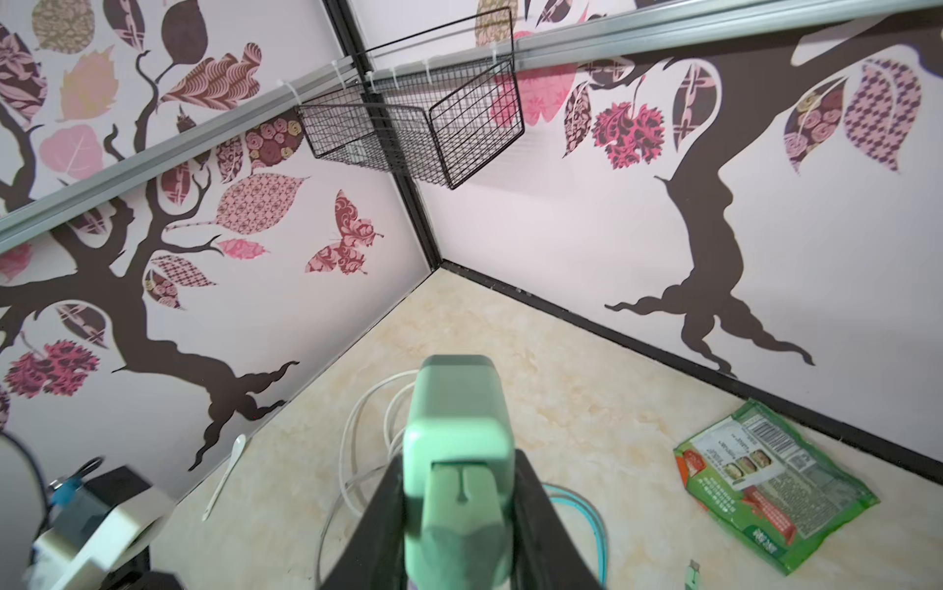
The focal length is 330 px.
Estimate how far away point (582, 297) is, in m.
0.613
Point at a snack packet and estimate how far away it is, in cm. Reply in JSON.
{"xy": [775, 490], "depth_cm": 35.8}
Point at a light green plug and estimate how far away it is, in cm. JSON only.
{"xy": [459, 403], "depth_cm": 8.0}
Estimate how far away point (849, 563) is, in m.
0.314
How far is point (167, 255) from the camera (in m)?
0.529
